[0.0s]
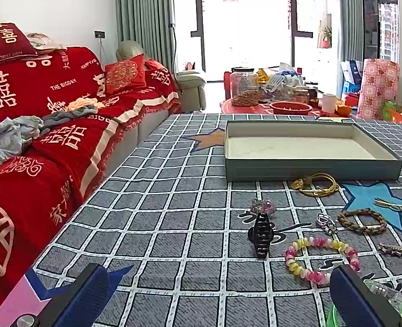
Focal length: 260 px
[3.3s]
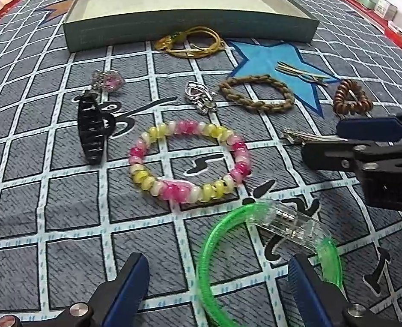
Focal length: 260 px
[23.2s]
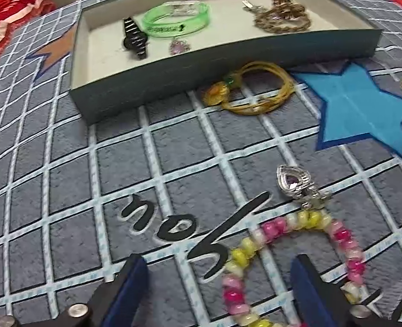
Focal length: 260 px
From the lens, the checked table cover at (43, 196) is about 15.6 centimetres away.
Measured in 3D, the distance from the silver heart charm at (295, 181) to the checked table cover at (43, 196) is 16.0 centimetres.
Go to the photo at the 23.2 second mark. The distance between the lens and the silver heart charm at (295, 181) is 14.0 centimetres.
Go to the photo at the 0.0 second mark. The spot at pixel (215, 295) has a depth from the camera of 19.7 centimetres.
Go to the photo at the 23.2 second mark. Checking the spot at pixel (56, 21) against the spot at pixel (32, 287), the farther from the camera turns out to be the spot at pixel (56, 21).
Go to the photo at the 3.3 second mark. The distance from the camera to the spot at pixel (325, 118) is 20.4 centimetres.
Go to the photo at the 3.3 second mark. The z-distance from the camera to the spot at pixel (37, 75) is 21.3 centimetres.
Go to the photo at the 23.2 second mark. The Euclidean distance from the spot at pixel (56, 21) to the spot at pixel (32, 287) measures 46.1 centimetres.
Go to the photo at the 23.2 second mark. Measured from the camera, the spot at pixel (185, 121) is 17.9 centimetres away.
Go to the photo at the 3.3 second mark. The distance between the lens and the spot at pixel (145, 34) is 24.5 centimetres.
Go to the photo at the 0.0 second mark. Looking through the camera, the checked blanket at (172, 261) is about 24.1 centimetres away.
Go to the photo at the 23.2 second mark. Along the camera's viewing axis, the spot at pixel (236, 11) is 28.2 centimetres out.
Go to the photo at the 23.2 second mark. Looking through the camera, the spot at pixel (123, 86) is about 17.3 centimetres away.
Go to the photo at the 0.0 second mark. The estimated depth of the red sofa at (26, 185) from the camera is 72.9 centimetres.
